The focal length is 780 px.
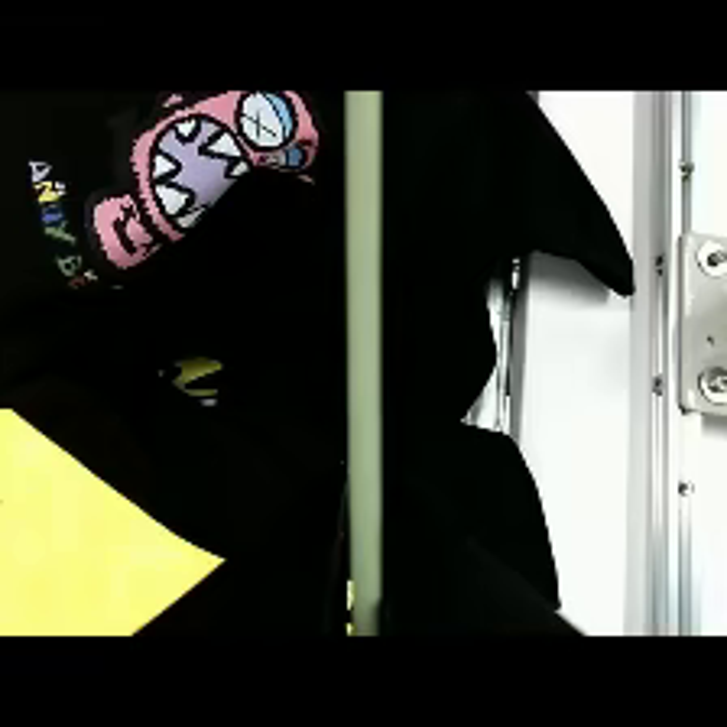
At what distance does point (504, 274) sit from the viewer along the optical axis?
1.408 feet

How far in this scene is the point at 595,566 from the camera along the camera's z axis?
1.292 ft

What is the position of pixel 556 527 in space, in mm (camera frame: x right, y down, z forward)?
(110, 77, 395)

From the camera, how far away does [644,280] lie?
428mm

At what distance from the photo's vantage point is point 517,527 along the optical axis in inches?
15.05

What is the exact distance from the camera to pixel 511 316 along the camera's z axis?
425mm

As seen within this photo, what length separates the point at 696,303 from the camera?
415 millimetres

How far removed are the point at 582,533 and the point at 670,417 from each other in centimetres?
7.7

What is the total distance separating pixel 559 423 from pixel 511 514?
2.25 inches

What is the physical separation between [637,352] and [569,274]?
0.182ft

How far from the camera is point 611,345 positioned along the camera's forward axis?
418mm

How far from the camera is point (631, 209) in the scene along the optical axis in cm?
43.3

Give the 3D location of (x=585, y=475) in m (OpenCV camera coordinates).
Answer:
(0.127, 0.052, 0.402)

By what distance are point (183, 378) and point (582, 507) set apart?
21.2cm

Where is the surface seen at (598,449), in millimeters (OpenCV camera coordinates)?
(135, 39, 406)

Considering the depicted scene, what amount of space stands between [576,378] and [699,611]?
131 mm

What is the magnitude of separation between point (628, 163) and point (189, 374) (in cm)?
27.0

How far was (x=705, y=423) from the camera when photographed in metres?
0.414
